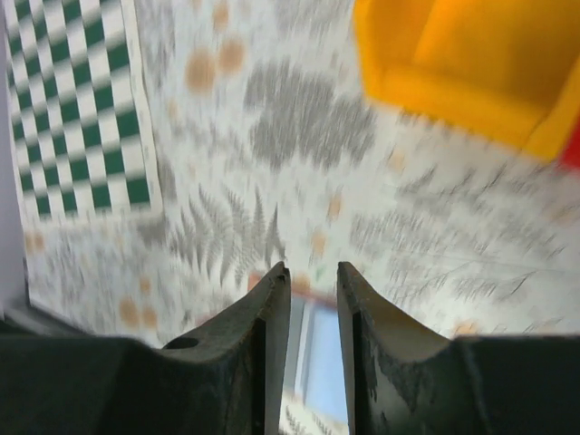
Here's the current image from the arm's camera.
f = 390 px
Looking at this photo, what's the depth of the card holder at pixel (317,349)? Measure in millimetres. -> 327 mm.
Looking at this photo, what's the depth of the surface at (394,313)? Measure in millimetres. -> 92 mm.
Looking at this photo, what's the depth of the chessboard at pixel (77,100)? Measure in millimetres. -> 496 mm.
